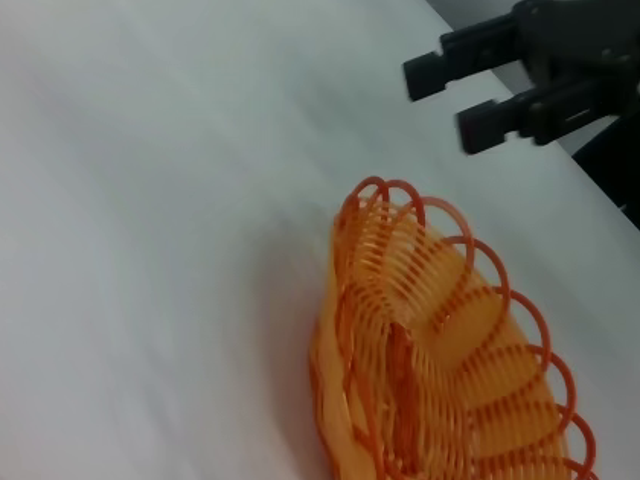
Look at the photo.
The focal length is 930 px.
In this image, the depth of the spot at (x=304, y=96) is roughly 52 cm.
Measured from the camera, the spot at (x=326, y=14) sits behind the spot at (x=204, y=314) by 27 cm.
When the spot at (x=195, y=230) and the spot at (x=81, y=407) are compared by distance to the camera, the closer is the spot at (x=81, y=407).
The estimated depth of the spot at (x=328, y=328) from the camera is 34 cm.
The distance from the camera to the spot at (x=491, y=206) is 60 cm.
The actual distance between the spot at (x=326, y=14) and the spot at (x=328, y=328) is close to 33 cm.
